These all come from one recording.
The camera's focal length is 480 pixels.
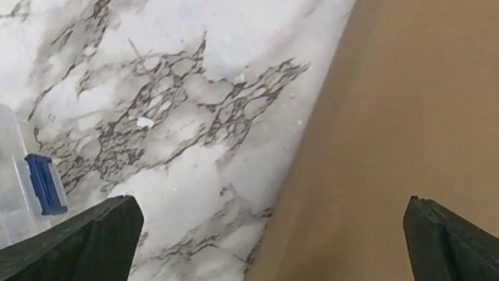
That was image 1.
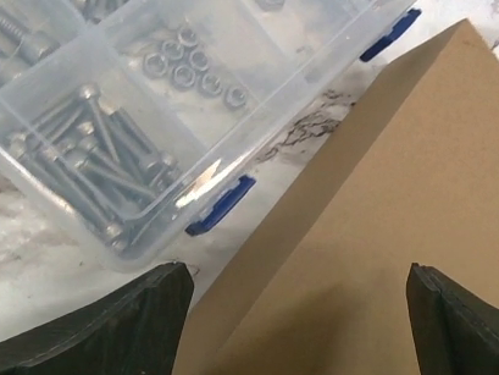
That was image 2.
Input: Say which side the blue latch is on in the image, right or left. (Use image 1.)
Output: Left.
